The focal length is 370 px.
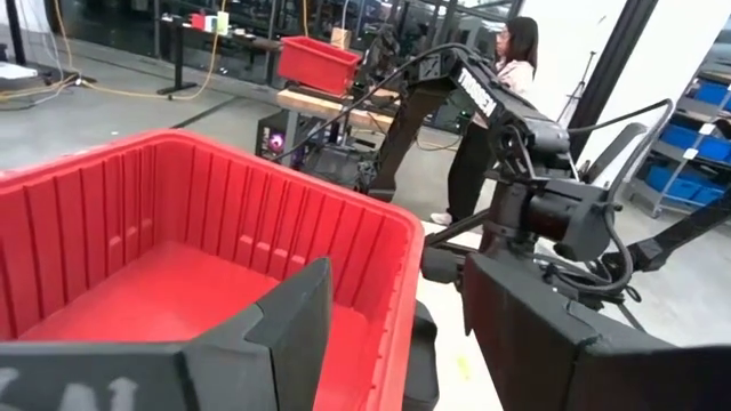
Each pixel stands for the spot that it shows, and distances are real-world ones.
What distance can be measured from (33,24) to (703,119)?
7.990 metres

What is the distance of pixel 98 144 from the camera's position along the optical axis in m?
2.822

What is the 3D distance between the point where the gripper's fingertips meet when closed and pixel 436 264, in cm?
36.3

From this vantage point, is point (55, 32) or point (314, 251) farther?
point (55, 32)

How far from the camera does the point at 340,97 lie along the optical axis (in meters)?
2.204

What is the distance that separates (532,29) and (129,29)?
5.386 m

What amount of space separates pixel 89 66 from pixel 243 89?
5.902ft

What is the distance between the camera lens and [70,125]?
2.999m

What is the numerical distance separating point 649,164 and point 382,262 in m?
6.054

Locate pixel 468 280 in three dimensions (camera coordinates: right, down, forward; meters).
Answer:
(0.028, 0.020, 0.101)

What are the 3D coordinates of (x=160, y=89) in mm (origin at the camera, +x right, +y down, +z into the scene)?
(-2441, -1405, 4313)

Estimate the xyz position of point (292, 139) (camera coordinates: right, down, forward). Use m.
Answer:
(-0.421, -0.388, 2.076)

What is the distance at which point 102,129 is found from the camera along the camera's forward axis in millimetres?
3057

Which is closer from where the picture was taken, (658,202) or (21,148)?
(21,148)

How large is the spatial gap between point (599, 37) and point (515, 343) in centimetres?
593.6

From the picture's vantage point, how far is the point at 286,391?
2.53 inches

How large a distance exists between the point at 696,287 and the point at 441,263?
431.4 cm

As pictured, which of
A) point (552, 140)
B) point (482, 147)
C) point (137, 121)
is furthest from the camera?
point (137, 121)

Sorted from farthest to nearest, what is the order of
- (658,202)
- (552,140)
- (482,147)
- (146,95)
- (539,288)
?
(658,202), (146,95), (482,147), (552,140), (539,288)

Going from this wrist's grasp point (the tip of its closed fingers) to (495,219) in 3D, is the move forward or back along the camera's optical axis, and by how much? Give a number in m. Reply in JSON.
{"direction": "forward", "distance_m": 0.330}

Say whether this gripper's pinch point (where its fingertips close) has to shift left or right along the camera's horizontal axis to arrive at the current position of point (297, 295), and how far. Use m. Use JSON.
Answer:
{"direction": "left", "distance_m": 0.025}

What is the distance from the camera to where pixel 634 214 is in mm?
4779

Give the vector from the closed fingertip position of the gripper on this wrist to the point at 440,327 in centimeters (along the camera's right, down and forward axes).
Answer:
(12.1, 19.6, 56.1)

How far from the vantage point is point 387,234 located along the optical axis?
47.9cm

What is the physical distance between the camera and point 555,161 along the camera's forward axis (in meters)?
0.422

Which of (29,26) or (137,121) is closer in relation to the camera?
(137,121)

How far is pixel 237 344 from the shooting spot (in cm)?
5.9
